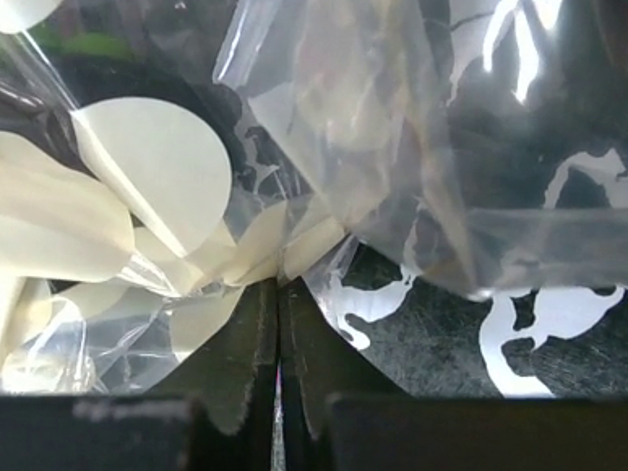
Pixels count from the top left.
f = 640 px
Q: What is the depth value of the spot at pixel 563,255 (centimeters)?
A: Roughly 12.7 centimeters from the viewpoint.
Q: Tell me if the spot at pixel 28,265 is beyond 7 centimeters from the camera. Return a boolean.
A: true
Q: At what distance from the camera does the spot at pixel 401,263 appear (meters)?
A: Close to 0.146 meters.
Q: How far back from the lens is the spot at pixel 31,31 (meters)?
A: I'd say 0.148 meters.
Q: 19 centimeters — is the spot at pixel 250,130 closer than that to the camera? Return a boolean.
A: true
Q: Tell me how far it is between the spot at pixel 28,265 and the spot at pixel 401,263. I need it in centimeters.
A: Somewhere around 8.6 centimeters.
